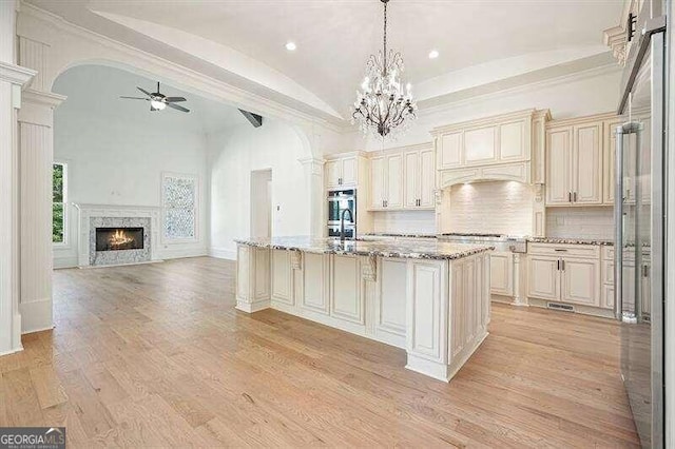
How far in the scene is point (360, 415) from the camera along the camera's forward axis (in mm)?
1778

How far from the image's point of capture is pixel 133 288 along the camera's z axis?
16.2 ft

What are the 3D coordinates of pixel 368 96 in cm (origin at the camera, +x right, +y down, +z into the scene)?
(34, -138, 337)

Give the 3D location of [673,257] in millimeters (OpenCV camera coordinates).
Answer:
(1202, 119, 1119)

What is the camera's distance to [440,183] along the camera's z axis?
501 centimetres

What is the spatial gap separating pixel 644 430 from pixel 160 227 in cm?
942

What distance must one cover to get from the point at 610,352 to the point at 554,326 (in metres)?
0.69

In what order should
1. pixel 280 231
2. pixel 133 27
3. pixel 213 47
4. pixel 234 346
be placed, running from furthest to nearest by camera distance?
pixel 280 231, pixel 213 47, pixel 133 27, pixel 234 346

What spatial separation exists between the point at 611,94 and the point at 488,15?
6.74ft

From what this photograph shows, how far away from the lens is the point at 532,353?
2631 mm

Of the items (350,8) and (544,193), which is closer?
(350,8)

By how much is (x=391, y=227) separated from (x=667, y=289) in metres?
5.03

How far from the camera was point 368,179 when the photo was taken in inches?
245

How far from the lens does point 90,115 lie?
24.0ft

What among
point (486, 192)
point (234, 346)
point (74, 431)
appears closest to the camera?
point (74, 431)

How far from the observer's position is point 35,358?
7.99 feet

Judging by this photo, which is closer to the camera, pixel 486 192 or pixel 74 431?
pixel 74 431

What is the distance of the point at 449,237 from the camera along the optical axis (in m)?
4.74

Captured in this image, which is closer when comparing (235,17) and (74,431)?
(74,431)

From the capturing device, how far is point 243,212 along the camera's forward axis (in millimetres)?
8578

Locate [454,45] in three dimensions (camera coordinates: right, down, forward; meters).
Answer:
(1.59, -2.43, 4.26)

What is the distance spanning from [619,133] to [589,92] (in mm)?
3453

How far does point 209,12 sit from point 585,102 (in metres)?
4.97
